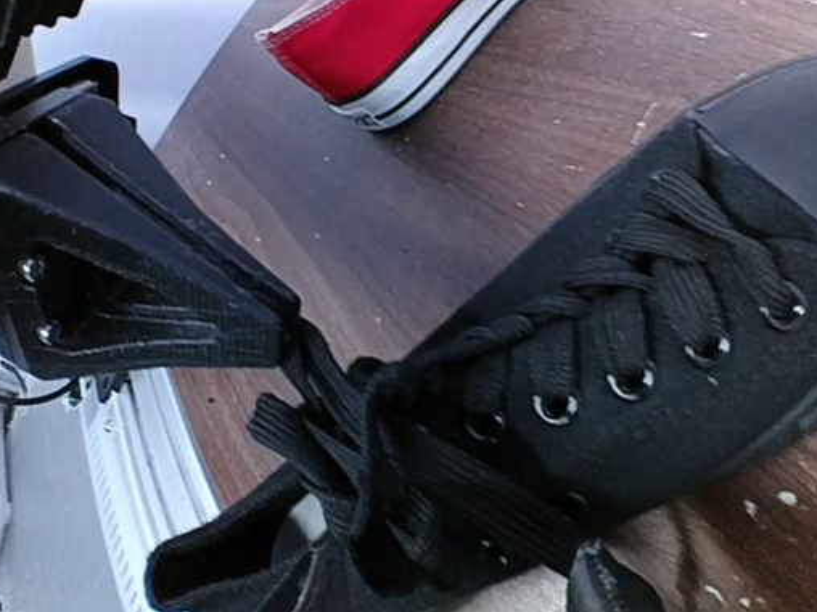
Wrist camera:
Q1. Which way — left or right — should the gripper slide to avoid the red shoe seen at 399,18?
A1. right

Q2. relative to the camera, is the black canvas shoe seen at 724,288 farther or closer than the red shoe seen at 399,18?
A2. closer

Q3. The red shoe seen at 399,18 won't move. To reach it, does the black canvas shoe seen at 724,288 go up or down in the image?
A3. up

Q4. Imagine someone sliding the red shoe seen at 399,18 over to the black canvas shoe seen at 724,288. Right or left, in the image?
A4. right

